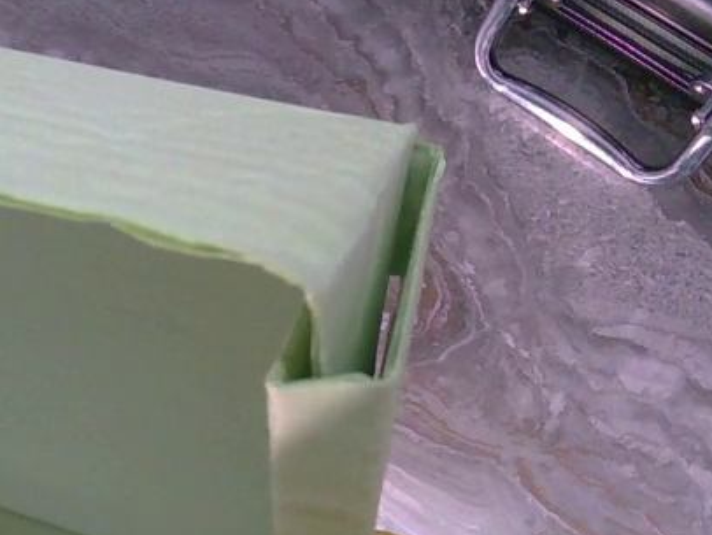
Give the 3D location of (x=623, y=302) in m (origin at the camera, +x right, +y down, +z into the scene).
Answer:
(0.108, 0.015, 0.284)

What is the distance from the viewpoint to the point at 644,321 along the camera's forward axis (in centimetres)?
28.2

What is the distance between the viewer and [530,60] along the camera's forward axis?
31.2cm

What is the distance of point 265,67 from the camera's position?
12.70 inches

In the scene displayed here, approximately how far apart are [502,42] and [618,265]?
111 mm

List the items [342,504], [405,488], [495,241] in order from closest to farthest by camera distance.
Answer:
[342,504]
[405,488]
[495,241]

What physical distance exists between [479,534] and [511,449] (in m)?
0.036

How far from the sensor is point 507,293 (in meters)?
0.289

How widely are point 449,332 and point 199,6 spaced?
0.644ft

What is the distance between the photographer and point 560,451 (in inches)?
10.72

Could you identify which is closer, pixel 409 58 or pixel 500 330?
pixel 500 330

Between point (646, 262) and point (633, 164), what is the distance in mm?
40

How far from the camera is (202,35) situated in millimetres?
329

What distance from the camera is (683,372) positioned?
0.276 m

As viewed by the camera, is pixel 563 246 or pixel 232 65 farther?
pixel 232 65

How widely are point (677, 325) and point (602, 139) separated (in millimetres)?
81

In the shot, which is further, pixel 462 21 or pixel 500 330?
pixel 462 21

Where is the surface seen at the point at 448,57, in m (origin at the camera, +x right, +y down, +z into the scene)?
(0.040, -0.093, 0.316)

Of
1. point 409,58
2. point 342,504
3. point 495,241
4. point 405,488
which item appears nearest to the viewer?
point 342,504

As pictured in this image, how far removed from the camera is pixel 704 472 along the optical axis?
0.874 ft

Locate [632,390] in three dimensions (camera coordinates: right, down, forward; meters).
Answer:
(0.109, 0.049, 0.276)

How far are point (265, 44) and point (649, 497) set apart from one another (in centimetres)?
25.5

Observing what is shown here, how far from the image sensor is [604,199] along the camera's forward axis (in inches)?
11.61
